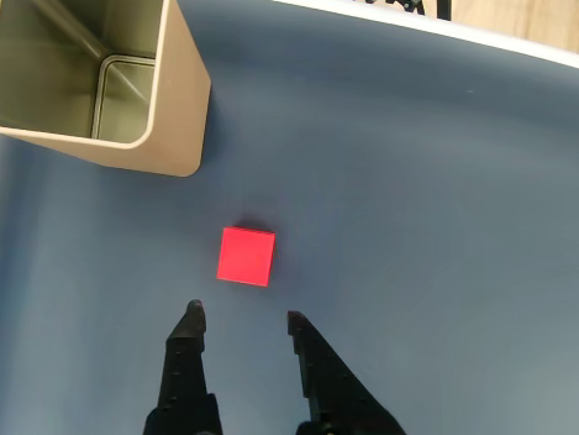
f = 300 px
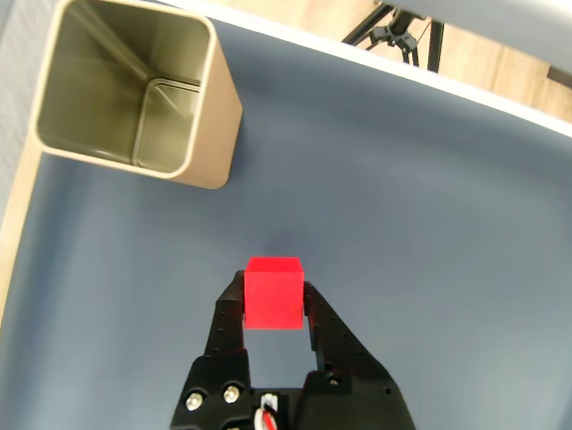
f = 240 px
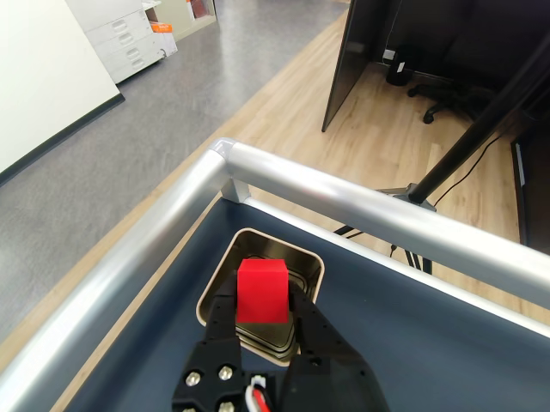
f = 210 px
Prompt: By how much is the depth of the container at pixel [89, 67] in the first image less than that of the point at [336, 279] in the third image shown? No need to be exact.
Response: 5 cm

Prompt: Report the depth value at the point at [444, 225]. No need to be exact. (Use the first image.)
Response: about 21 cm

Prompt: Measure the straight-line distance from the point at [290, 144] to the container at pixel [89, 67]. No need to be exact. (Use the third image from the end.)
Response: about 13 cm

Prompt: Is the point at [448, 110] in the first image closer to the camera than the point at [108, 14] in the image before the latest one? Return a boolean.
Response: false

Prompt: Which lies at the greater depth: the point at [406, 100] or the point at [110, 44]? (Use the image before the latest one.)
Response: the point at [406, 100]

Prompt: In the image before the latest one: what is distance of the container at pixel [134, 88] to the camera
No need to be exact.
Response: about 17 cm

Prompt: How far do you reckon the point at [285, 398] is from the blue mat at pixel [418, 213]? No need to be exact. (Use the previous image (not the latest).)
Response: about 17 cm

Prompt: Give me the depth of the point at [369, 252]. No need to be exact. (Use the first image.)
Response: about 20 cm

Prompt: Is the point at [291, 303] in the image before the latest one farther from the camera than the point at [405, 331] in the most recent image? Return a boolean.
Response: false

